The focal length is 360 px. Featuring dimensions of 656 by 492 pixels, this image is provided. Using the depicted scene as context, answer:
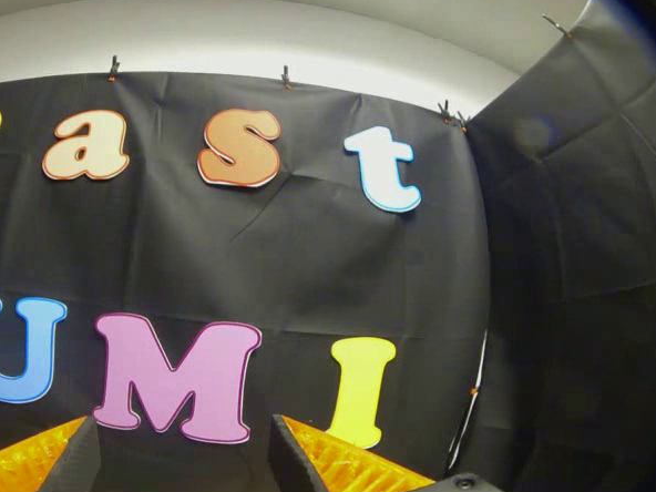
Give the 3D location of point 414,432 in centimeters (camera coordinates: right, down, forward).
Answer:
(27.8, 51.5, 79.5)

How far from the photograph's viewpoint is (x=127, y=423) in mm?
578

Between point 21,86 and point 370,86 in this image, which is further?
point 370,86

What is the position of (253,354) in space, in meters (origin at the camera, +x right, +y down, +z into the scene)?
(-0.146, 0.256, 0.700)

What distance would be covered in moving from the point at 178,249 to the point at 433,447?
88.3cm

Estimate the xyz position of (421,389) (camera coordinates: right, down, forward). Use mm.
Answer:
(268, 384, 817)

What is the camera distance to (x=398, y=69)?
1.25m

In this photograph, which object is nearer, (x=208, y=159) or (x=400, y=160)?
(x=208, y=159)

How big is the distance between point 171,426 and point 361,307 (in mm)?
515

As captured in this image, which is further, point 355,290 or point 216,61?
point 216,61

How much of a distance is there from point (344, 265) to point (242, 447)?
0.51 metres

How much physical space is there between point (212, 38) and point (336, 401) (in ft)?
4.52

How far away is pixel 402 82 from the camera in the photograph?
122.9 cm

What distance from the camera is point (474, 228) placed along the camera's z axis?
3.098ft

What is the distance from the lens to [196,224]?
2.334 feet

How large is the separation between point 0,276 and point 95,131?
0.47 meters

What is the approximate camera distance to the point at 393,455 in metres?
0.77

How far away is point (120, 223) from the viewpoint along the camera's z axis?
65.4 cm

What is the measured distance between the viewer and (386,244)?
0.85 metres

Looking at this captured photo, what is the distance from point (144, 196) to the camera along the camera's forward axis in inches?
26.58

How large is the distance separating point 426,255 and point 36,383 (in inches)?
38.71
